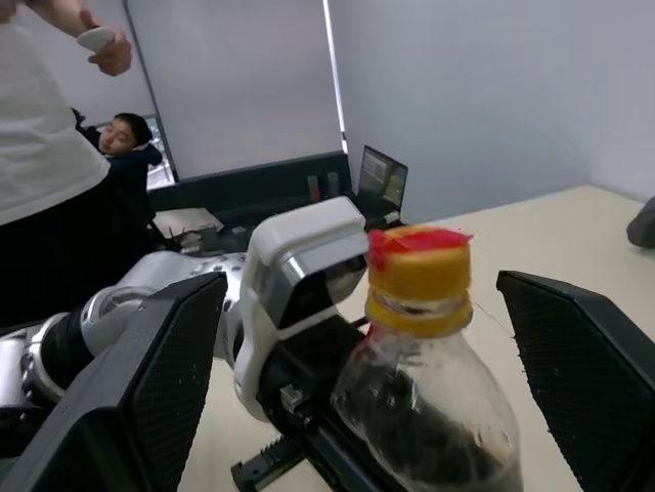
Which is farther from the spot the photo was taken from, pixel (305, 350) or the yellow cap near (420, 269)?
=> Pixel (305, 350).
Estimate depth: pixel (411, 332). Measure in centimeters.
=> 10 centimetres.
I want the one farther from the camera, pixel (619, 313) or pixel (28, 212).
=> Pixel (28, 212).
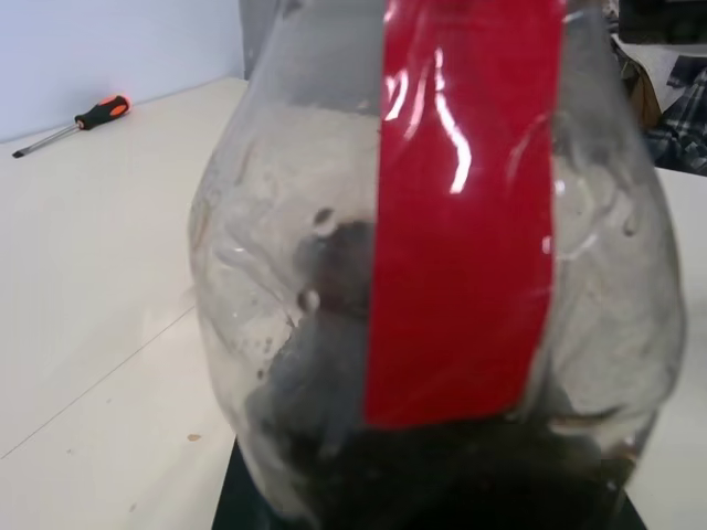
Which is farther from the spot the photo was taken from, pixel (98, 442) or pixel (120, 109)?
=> Pixel (120, 109).
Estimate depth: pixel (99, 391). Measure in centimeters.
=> 25 centimetres.
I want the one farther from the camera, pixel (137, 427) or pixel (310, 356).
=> Pixel (137, 427).
